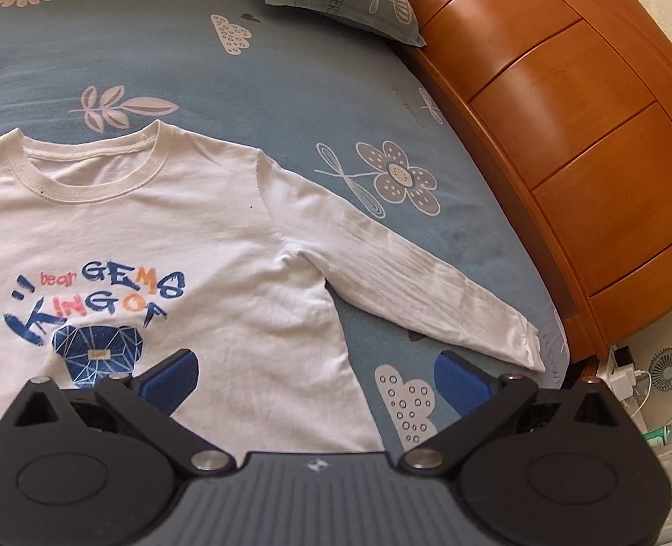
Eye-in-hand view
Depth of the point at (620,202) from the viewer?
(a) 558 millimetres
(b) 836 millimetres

(a)

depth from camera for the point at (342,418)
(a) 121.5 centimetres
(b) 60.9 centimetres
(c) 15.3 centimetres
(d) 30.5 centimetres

(d)

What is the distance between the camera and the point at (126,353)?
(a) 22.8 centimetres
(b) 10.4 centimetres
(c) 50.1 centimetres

(a)

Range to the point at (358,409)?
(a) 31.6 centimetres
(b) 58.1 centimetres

(a)

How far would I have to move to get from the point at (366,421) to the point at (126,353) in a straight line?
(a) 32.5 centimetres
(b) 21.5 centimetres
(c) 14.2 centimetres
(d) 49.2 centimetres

(b)

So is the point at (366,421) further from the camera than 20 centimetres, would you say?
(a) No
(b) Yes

(b)

